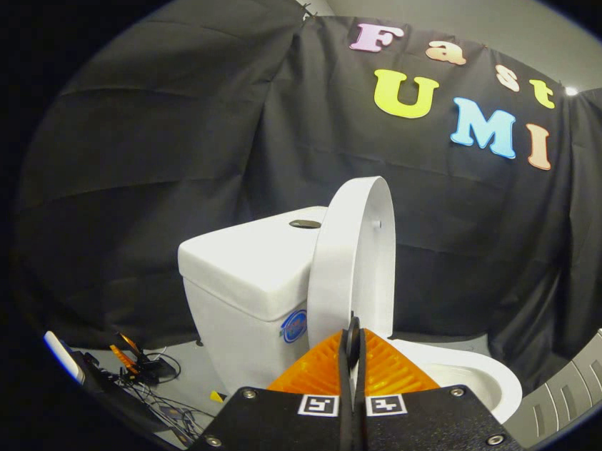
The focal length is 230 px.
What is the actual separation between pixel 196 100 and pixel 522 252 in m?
1.706

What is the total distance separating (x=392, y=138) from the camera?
36.82 inches

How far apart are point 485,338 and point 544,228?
30.69 inches

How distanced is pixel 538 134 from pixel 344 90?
3.700 ft

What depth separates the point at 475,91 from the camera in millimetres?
792

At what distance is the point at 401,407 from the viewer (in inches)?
2.07

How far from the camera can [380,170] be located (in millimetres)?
958

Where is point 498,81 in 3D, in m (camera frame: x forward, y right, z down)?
(0.728, 1.038, -1.027)

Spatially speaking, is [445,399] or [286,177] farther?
[286,177]

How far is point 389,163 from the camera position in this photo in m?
0.946

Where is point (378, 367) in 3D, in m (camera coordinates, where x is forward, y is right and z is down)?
(0.091, 0.034, 0.081)

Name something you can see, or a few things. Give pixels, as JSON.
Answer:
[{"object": "tank", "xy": [251, 262]}]

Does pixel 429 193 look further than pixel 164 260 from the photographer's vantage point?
Yes

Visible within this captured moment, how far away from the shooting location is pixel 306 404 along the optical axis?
0.205ft

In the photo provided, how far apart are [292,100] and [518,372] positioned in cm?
194.0

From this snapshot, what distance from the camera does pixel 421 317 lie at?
0.948 m

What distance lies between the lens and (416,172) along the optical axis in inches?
36.06

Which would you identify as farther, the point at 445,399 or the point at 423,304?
the point at 423,304
